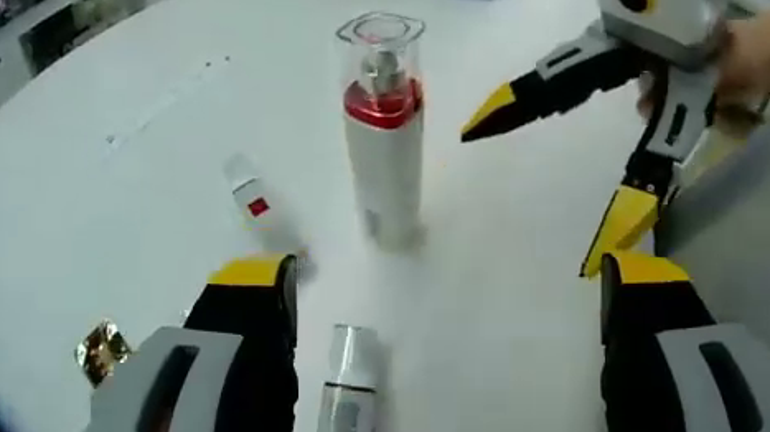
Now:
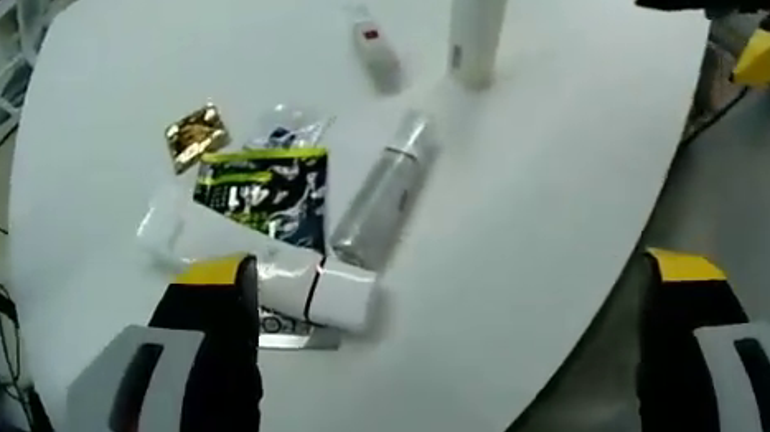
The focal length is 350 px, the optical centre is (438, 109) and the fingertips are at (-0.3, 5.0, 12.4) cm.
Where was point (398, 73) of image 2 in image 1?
[304, 256]
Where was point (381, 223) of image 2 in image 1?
out of view
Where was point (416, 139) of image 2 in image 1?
[351, 358]
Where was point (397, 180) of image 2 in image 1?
[354, 420]
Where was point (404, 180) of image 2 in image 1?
[366, 416]
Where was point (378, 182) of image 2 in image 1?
[328, 430]
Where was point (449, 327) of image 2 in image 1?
out of view
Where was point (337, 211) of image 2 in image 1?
out of view
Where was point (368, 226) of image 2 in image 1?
out of view
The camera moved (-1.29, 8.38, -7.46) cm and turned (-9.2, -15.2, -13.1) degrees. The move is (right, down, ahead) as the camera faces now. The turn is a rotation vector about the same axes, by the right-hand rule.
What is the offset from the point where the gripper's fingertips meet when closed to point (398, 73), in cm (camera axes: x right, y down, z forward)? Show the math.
Match in image 1: (304, 256)
Lens distortion: too large to triangulate
Estimated depth ≈ 33.1 cm
Right of the camera = (x - centre x) · depth / focal length = (398 - 438) · 33.1 / 350 = -3.8 cm
Down from the camera = (y - centre y) · depth / focal length = (73 - 109) · 33.1 / 350 = -3.4 cm
From the fingertips = (right, down, depth) - fingertips = (-3.8, -3.4, 33.1) - (-0.3, 5.0, 12.4) = (-3.5, -8.4, 20.7) cm
Between the fingers? no
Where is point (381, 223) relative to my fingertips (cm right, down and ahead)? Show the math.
Match in image 1: out of view, so can't triangulate
Estimated depth ≈ 21.5 cm
Right of the camera ≈ -3.7 cm
Down from the camera ≈ 7.3 cm
From the fingertips = (right, down, depth) - fingertips = (-3.7, 7.3, 21.5) - (-0.3, 5.0, 12.4) = (-3.4, 2.3, 9.1) cm
Between the fingers? no
